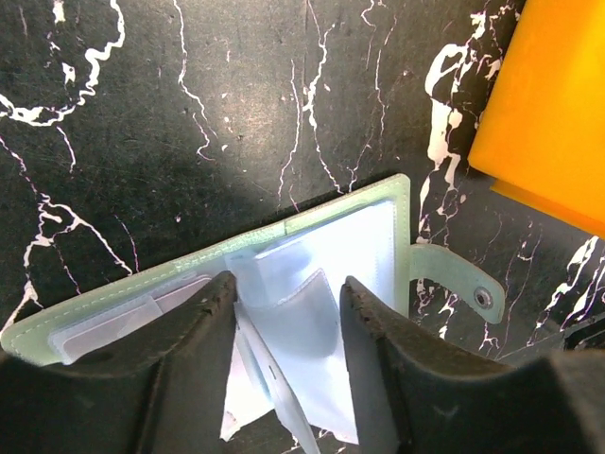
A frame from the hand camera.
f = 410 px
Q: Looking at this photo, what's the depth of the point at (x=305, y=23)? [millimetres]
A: The depth is 129 mm.
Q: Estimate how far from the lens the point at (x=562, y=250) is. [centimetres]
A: The point at (x=562, y=250) sits about 27 cm away.
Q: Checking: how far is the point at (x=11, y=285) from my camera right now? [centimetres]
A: I'd estimate 13 cm.
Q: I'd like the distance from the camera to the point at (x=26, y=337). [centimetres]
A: It's roughly 13 cm from the lens.
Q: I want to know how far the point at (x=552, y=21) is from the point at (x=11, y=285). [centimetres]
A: They're about 21 cm apart.
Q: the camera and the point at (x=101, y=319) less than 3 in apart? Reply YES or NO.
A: NO.
